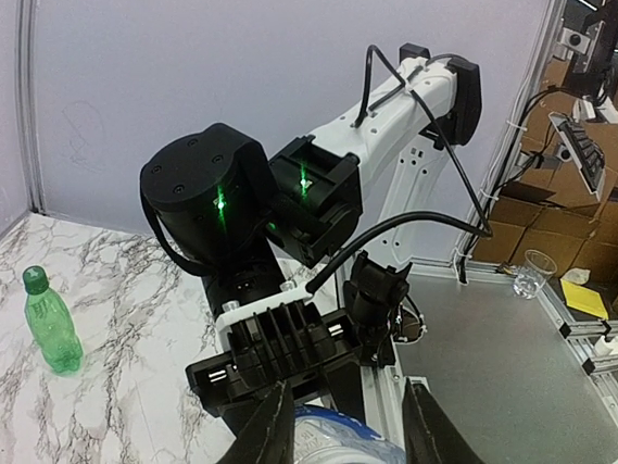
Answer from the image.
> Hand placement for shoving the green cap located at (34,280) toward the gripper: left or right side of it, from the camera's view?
Left
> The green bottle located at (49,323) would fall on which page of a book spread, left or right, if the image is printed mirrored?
Right
